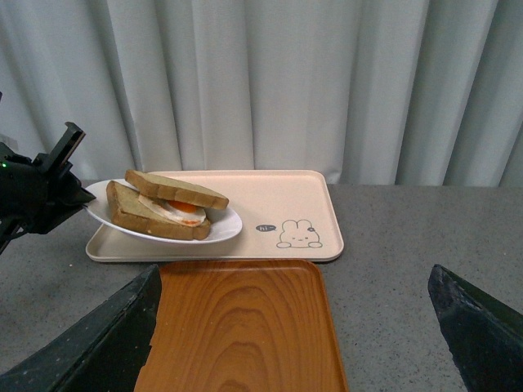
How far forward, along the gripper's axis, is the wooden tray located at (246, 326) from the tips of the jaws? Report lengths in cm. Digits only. 17.0
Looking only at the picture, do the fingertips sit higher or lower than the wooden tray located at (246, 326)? Higher
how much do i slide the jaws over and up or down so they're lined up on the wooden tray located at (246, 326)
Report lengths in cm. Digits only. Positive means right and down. [-2.6, 23.8]
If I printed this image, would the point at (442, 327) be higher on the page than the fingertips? No
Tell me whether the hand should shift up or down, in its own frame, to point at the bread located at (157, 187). down
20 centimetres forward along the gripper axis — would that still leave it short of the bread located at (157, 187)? Yes
